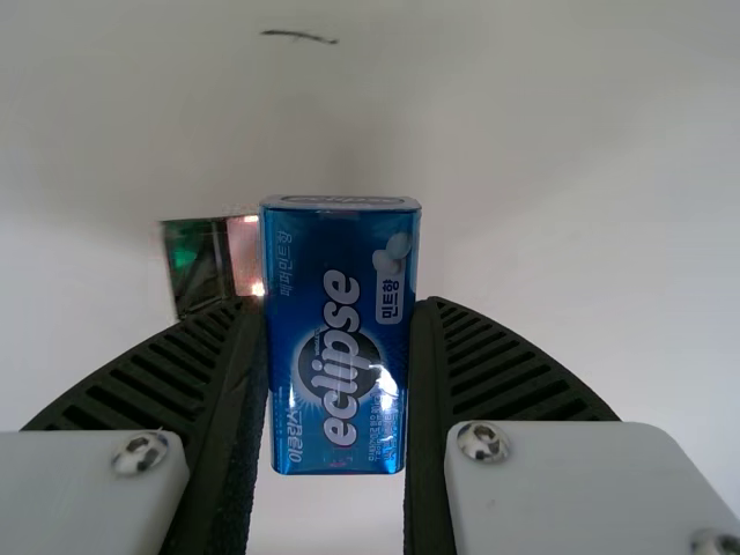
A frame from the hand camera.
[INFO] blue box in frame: Yes.
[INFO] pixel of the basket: Not in frame.
